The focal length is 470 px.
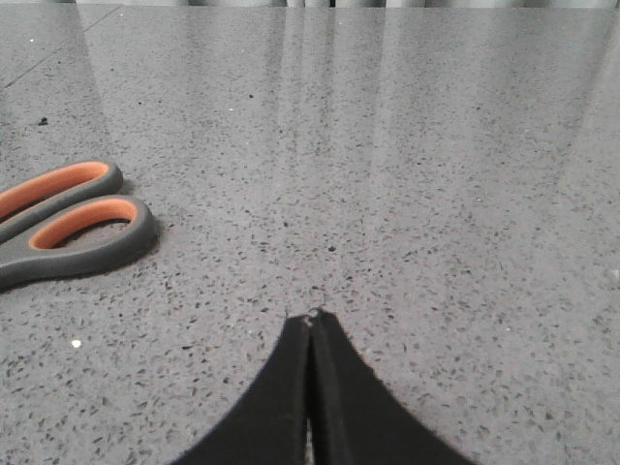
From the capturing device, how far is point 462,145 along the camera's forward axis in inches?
11.00

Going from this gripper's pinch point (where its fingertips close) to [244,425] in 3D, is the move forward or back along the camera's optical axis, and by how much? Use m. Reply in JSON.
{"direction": "back", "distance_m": 0.047}

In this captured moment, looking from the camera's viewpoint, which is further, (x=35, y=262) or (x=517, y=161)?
(x=517, y=161)

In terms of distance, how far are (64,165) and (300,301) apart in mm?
168

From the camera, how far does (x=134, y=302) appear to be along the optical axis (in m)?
0.18

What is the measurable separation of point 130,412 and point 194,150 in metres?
0.16

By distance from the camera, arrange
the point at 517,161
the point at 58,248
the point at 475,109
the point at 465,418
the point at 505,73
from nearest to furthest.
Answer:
the point at 465,418, the point at 58,248, the point at 517,161, the point at 475,109, the point at 505,73

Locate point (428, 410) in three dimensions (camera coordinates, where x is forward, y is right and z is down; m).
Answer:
(0.146, 0.035, 0.057)

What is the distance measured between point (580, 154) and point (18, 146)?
0.32m

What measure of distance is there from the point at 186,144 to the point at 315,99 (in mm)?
102

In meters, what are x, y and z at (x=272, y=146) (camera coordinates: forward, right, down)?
(0.279, -0.024, -0.045)

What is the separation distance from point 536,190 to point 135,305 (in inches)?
7.73

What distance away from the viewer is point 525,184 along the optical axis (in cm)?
24.7

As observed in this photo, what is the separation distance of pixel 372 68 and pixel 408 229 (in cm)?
20.9

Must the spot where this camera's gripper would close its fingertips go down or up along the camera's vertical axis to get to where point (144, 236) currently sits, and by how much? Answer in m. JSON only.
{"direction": "up", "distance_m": 0.026}

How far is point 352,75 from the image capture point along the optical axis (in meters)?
0.37

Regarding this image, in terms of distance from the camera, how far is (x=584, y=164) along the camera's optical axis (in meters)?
0.26

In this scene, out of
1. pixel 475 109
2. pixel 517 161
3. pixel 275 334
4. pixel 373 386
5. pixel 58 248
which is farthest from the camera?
pixel 475 109

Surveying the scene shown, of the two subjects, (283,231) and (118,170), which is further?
(118,170)

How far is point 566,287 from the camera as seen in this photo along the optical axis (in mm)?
188

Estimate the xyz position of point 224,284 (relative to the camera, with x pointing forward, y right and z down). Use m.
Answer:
(0.189, -0.036, 0.025)

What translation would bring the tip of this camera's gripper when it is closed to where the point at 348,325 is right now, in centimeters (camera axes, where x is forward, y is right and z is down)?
(5.5, 1.2, 0.5)

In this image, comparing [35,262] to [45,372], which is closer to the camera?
[45,372]

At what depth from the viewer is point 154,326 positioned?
172 mm

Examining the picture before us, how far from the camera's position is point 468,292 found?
185mm

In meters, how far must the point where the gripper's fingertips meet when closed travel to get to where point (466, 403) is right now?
0.06

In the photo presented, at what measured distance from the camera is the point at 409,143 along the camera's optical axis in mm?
282
